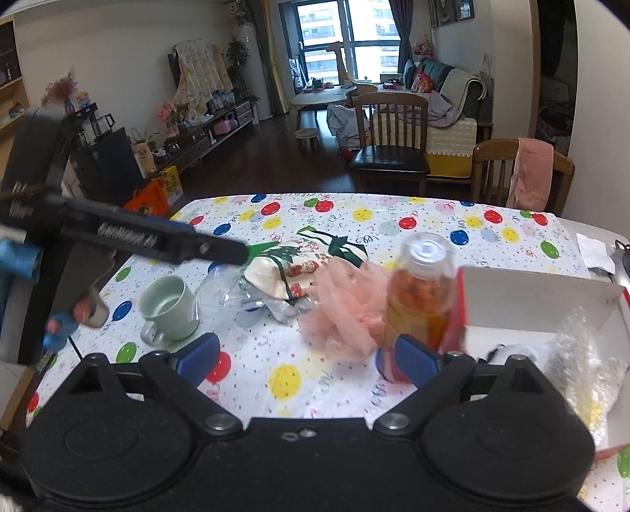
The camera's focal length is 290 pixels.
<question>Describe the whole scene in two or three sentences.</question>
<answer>In a home, a table with a colourful dotted cover holds a pale green mug, a patterned cloth item, a pink mesh puff, a bottle with amber-coloured contents and an open box with clear plastic inside. Black gripper parts fill the bottom of the view, and another black device is held up on the left. Behind the table are wooden chairs, a sofa, a long low cabinet and a bright window with dark curtains.</answer>
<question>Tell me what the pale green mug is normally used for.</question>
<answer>Drinking beverages</answer>
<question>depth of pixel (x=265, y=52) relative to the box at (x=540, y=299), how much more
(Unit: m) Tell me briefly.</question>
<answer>The gap is 3.40 meters.</answer>
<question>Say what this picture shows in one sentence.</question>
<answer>A black gripper with blue pads reaches toward a dining table with a polka-dot cover, holding a mug, a bottle, an open box and some fabric items, with a living area behind it.</answer>
